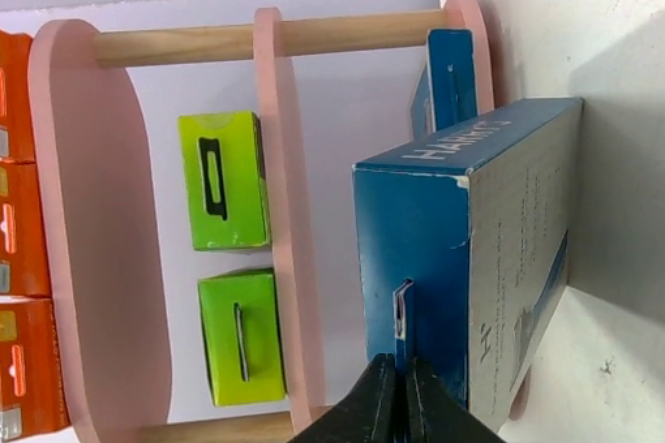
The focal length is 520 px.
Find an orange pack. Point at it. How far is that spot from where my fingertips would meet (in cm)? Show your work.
Where the fingertips would meet: pixel (392, 358), depth ≈ 14.9 cm
Orange pack: pixel (30, 386), depth ≈ 36.4 cm
Forward = object depth - fingertip depth = 36.4 - 14.9 = 21.5 cm
Right of the fingertips ≈ -26.4 cm
Down from the fingertips ≈ 4.8 cm
Total distance = √(forward² + right² + down²) = √(21.5² + (-26.4)² + 4.8²) = 34.4 cm
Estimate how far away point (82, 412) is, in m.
0.388
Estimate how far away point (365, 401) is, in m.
0.103
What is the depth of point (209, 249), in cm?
37.2
